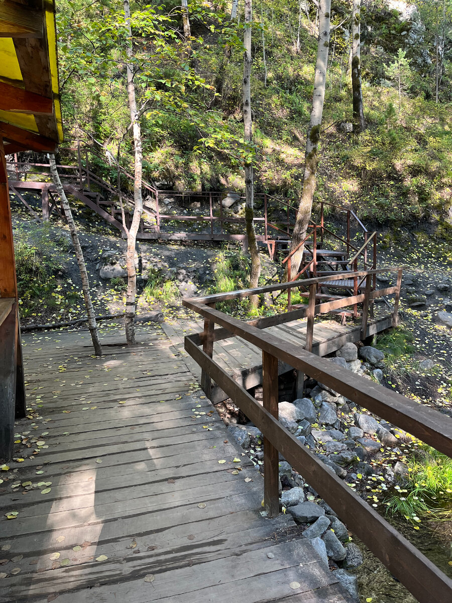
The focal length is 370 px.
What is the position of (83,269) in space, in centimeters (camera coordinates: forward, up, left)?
(570, 49, 218)

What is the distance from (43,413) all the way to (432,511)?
4141mm

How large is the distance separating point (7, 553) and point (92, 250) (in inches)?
343

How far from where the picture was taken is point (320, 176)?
15203mm

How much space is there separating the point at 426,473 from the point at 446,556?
125cm

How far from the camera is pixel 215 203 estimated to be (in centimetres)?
1412

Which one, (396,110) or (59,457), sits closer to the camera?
(59,457)

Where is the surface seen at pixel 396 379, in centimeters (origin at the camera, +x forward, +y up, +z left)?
(670, -140, -305)

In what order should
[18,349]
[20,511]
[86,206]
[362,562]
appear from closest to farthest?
1. [20,511]
2. [362,562]
3. [18,349]
4. [86,206]

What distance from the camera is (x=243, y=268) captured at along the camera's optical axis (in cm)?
985

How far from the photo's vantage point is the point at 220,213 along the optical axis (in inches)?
491

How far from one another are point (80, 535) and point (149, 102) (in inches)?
556

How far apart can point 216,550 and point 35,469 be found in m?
1.65

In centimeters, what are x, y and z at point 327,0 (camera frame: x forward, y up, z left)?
(811, 655, -220)

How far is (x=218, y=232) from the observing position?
13109 mm

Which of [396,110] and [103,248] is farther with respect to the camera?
[396,110]

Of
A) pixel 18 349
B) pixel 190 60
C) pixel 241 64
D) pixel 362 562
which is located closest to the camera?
pixel 362 562

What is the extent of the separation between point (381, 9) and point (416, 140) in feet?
36.9

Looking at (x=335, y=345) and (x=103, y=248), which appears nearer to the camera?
(x=335, y=345)

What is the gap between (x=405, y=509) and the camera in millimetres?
3803

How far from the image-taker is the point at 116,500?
2514 millimetres

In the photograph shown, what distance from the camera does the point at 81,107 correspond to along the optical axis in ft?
42.7

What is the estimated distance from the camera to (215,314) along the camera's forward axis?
3.44m
